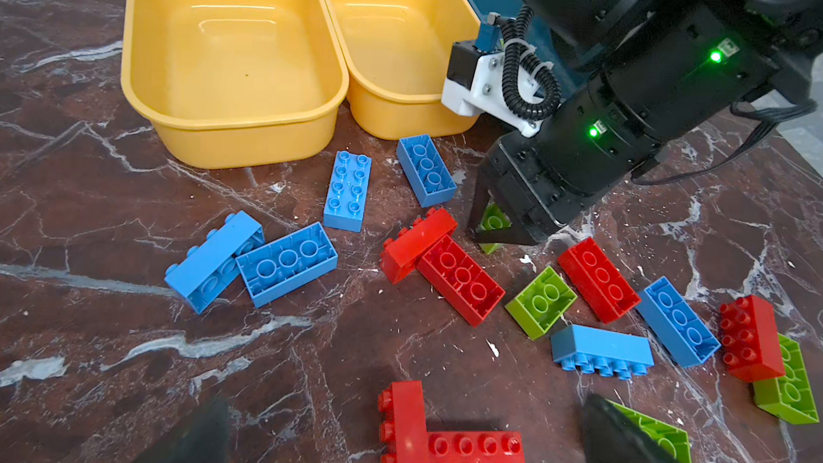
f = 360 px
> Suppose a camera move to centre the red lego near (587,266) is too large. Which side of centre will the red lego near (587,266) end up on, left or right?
left
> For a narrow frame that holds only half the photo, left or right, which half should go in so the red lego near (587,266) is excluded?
left
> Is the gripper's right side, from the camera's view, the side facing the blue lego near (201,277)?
no
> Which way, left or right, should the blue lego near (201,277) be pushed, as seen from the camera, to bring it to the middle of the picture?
right
